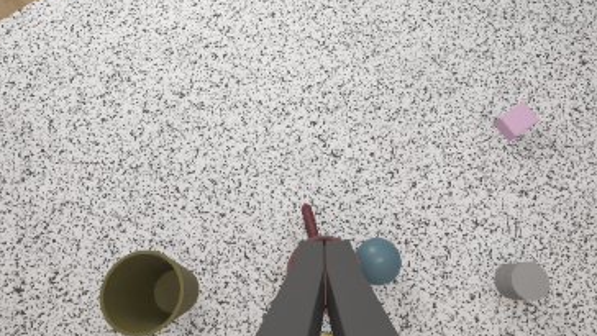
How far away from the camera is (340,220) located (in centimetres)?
44.7

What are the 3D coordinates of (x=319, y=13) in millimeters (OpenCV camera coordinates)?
(27, -195, 518)

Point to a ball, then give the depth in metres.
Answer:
(379, 261), 0.388 metres

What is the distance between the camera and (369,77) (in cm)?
49.2

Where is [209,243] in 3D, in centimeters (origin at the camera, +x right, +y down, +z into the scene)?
(-9.4, 8.0, 44.4)

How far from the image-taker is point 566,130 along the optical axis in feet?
1.532

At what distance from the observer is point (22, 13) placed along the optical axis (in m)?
0.529

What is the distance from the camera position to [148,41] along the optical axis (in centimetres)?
51.4

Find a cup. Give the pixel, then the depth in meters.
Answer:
(146, 294), 0.414 meters

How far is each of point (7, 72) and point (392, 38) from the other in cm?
46.7

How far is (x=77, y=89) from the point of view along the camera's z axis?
0.499 metres

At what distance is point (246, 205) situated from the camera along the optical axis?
1.490ft

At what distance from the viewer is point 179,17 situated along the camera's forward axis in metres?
0.522

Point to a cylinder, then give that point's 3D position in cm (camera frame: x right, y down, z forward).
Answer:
[522,281], at (21.5, 10.8, 38.6)

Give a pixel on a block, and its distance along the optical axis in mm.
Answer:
(515, 122), 450 mm
